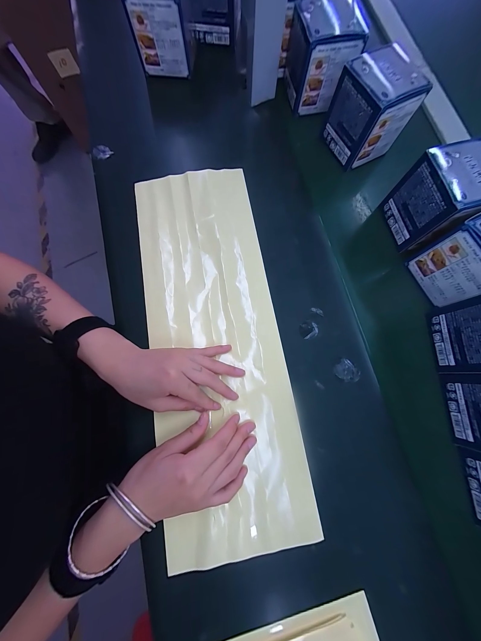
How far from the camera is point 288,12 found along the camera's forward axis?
12.95 inches

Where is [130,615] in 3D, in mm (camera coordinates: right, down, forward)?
(-509, 1364, 1066)

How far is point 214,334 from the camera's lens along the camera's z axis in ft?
0.982

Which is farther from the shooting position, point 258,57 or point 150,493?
point 258,57

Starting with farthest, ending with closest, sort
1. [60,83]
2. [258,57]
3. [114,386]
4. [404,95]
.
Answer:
[60,83] > [258,57] > [404,95] > [114,386]

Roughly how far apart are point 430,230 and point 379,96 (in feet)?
0.562

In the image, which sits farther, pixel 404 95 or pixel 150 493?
pixel 404 95

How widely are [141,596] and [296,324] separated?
1.663 m

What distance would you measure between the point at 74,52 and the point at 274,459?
4.903 ft

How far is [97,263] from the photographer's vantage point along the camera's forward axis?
1.206 meters

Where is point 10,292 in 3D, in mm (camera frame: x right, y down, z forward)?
(-260, -31, 260)

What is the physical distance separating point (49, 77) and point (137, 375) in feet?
4.739

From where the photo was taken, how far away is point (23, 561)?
22.4 centimetres

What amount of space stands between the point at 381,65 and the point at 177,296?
0.387 m

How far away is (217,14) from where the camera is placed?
0.378 m

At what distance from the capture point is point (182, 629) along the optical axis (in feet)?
0.756

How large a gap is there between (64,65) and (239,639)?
5.455 ft

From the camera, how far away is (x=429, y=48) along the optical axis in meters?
0.910

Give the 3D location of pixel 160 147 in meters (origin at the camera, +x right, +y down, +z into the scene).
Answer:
(-0.390, -0.851, 1.135)

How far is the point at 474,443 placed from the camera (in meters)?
0.254

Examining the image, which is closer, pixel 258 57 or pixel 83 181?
pixel 258 57

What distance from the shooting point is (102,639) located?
3.288 feet

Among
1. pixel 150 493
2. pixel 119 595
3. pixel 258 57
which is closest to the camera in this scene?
pixel 150 493
